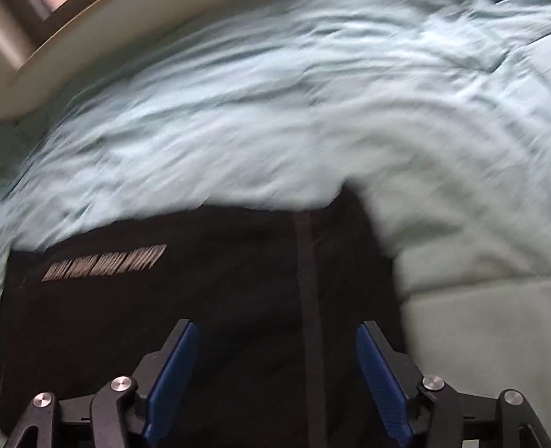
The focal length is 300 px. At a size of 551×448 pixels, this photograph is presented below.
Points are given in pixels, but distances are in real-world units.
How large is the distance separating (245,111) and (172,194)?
0.527 ft

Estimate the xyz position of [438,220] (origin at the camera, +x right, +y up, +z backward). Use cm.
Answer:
(15.9, 0.6, -25.9)

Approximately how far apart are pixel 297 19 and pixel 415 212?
443 mm

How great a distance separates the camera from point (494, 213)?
0.797 ft

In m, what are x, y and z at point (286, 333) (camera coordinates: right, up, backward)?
(0.009, -0.086, -0.223)

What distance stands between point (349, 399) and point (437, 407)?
0.488 ft

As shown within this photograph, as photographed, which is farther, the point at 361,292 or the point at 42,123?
the point at 42,123

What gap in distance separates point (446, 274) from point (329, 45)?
1.332 feet

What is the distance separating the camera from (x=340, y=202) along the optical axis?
295 millimetres

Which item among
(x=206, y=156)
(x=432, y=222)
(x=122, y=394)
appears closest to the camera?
(x=122, y=394)

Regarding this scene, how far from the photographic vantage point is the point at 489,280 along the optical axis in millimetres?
221

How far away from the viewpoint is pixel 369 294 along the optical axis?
0.23m

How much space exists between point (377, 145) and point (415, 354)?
22.7 centimetres

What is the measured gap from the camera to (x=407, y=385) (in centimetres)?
7.1

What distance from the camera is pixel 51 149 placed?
0.58 m

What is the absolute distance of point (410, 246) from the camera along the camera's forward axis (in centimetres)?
25.6

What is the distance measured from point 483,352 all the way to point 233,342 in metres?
0.22

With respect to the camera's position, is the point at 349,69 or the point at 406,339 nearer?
the point at 406,339

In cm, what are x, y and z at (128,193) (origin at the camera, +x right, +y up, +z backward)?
(-22.0, 4.9, -40.7)

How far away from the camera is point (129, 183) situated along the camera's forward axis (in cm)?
41.7

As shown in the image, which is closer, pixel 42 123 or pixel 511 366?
pixel 511 366

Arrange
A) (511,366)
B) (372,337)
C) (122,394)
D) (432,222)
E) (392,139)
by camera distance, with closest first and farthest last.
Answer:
(122,394), (372,337), (511,366), (432,222), (392,139)

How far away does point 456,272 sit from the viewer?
0.23 metres
